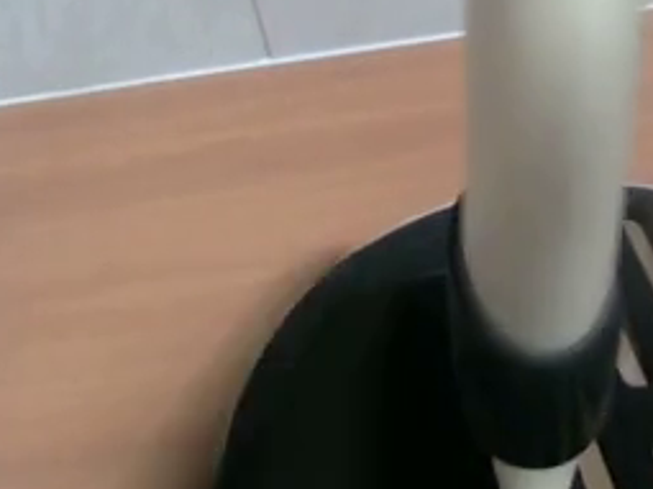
Tell me the distance from the camera to the surface at (441, 96). Give it in millimetres. A rough figure will do. Digits only.
582
quick q: the surface at (80, 80) farther from cam than the surface at (239, 224)? True or false?
True
Is the surface at (247, 34) further away from the camera than the surface at (198, 259)? True or false?
True
